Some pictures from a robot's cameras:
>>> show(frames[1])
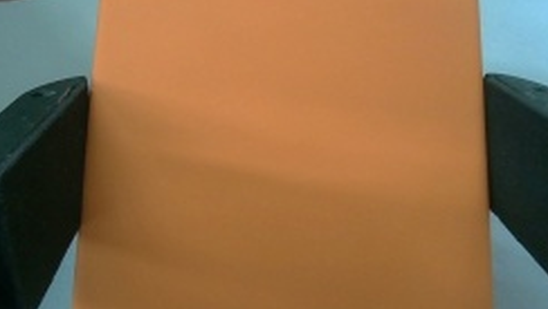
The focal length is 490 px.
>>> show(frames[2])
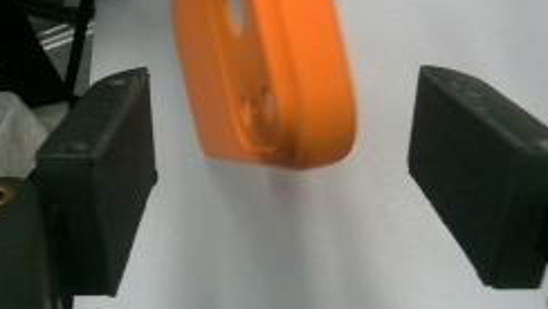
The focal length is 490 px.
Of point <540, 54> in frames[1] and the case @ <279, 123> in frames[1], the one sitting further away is point <540, 54> in frames[1].
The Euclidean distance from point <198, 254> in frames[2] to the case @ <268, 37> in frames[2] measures 17.8 centimeters.
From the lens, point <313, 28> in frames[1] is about 8.1 centimeters away.
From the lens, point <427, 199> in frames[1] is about 7.9 centimeters away.
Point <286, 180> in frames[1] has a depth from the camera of 7.8 centimeters.
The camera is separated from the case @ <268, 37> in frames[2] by 9.1 centimeters.
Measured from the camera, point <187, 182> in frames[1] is 7.8 centimeters away.
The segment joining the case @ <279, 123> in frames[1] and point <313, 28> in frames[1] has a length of 1.7 centimeters.
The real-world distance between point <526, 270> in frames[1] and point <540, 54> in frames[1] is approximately 7.0 centimeters.
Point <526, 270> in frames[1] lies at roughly 13.7 centimeters from the camera.
